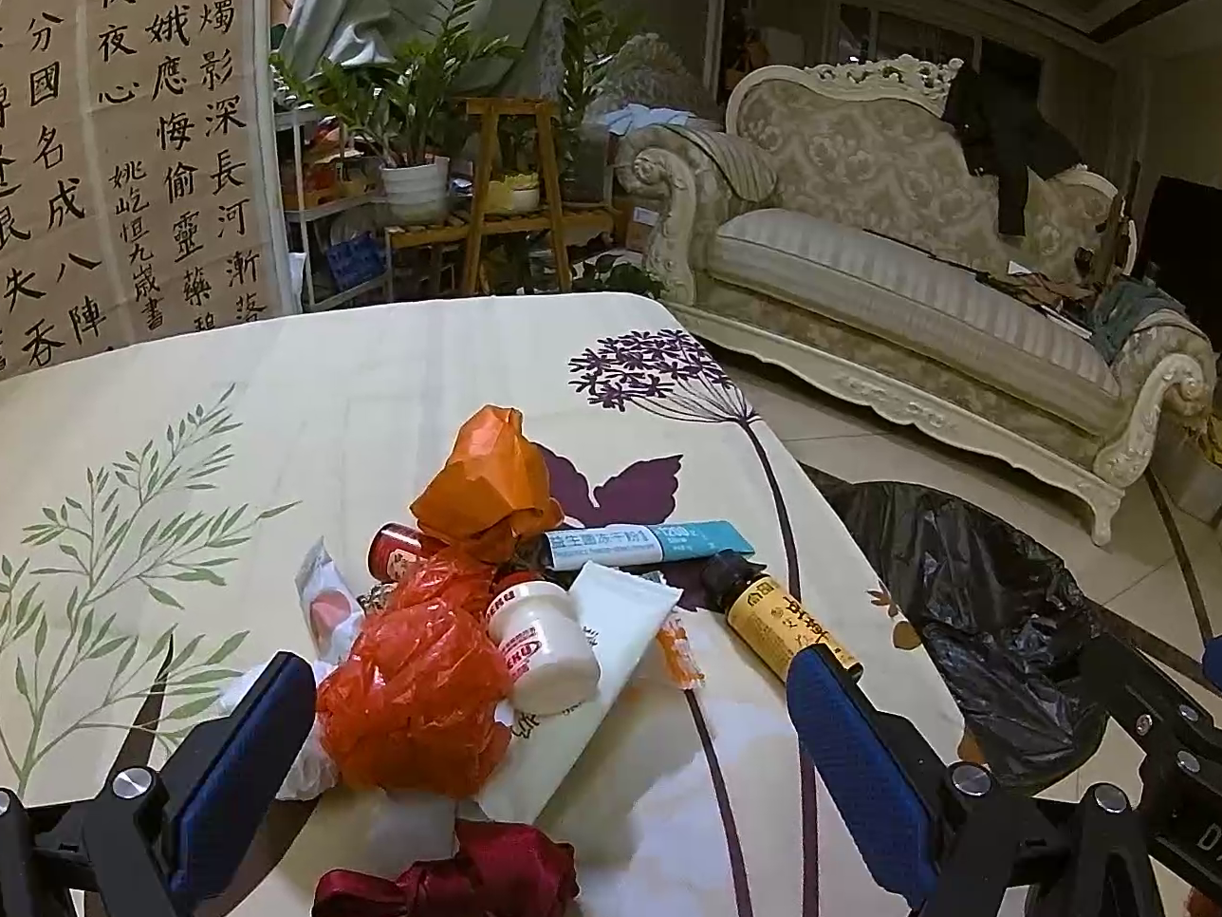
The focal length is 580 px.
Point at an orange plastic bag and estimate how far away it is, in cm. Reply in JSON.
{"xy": [486, 503], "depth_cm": 17.1}
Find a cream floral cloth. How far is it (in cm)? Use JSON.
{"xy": [302, 430], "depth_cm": 30.5}
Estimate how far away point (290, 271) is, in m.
1.008
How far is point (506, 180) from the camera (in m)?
1.145
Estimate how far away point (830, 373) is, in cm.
146.3
